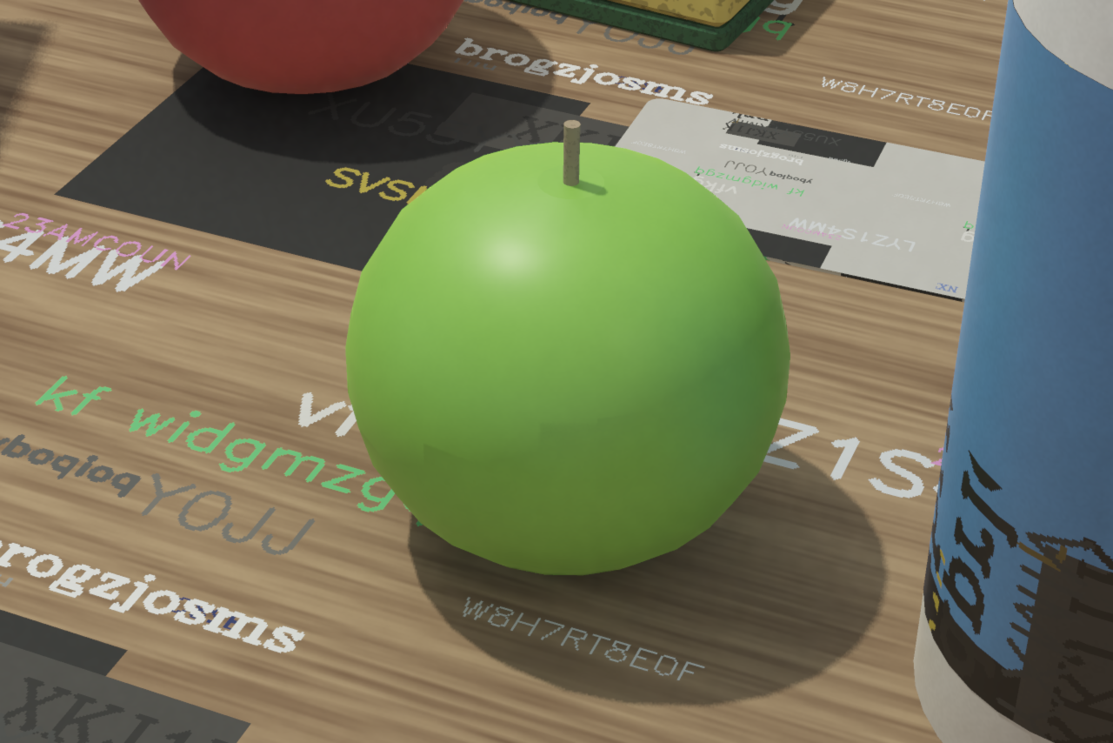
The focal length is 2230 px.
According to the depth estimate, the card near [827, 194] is 46.7 cm from the camera.
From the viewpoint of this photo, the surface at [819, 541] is 37.7 cm away.
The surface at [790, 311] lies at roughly 43.3 cm from the camera.
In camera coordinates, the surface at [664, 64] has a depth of 51.5 cm.
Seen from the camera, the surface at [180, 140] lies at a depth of 48.4 cm.
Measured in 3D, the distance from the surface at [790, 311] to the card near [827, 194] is 4.4 cm.
